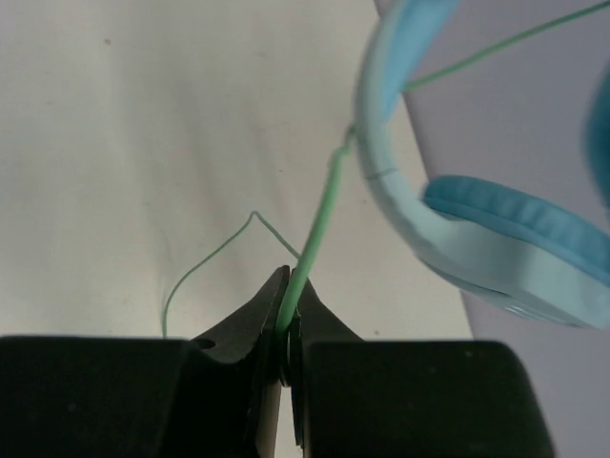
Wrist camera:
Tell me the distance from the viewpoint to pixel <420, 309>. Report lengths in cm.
63.1cm.
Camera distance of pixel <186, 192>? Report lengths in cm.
45.9cm.
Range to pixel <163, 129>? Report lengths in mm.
457mm.
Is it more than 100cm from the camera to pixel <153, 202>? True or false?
False.
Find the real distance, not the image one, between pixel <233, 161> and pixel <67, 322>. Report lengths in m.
0.266m.
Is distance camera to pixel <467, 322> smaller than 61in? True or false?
True.
